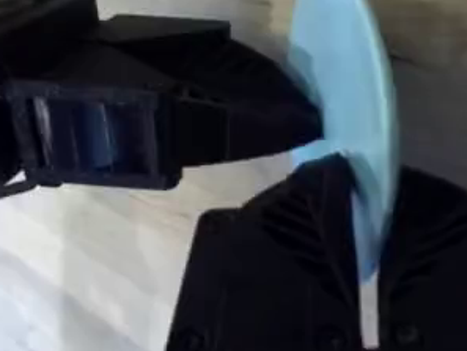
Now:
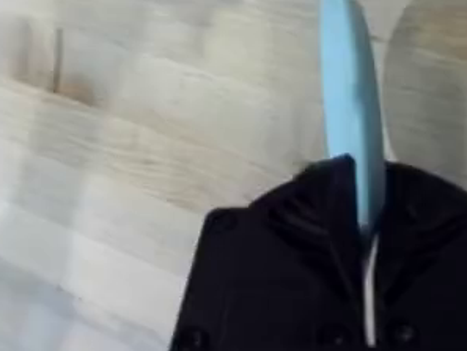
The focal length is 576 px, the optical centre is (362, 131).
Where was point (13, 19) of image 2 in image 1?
hidden
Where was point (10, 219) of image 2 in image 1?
[81, 265]
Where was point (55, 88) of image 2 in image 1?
hidden
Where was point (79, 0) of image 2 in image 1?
hidden
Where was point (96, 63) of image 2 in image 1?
hidden
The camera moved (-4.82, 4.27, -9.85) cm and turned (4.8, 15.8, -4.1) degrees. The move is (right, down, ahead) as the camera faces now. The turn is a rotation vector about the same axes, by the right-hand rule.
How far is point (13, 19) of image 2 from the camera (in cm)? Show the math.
Match in image 1: hidden, so can't triangulate
Depth ≈ 41.3 cm
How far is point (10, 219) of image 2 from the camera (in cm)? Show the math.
Match in image 1: (81, 265)
Lens distortion: small
With the camera's turn undone = (81, 265) rotated by (-4.8, -15.8, 4.1) degrees = (-179, 320)
Parallax in x = -179 − 10 = -189 px
Pixels from centre = -179 − 362 = -541 px
Depth = (focal length × move right − pixels from centre × move ahead) ÷ parallax = (576 × (-4.82) − (-541) × (-9.85)) ÷ (-189) = (-2776.32 − 5328.85) ÷ (-189) = -8105.17 ÷ (-189) = 42.9 cm
